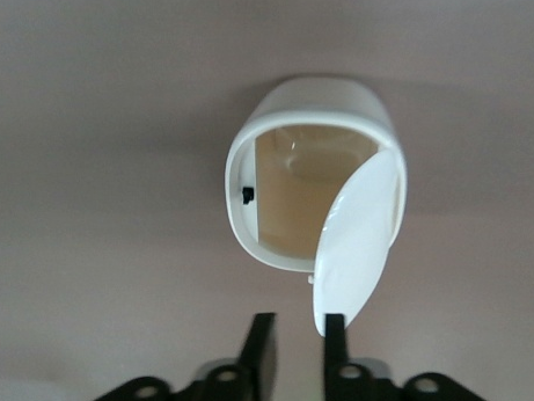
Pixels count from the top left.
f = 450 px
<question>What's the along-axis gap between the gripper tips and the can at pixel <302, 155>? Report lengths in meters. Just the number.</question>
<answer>0.298</answer>
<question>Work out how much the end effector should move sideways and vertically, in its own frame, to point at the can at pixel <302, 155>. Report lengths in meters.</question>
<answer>left: 0.019 / up: 0.033</answer>
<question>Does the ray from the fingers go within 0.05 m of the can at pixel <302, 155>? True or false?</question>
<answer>true</answer>
